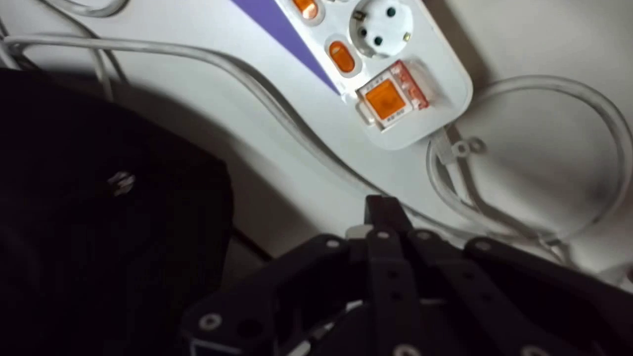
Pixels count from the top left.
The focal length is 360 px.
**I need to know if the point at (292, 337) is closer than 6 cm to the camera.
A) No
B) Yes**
A

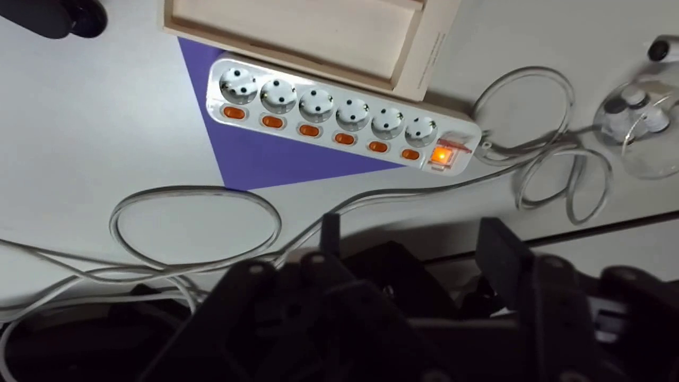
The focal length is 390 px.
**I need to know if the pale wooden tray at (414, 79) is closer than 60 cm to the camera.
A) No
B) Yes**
B

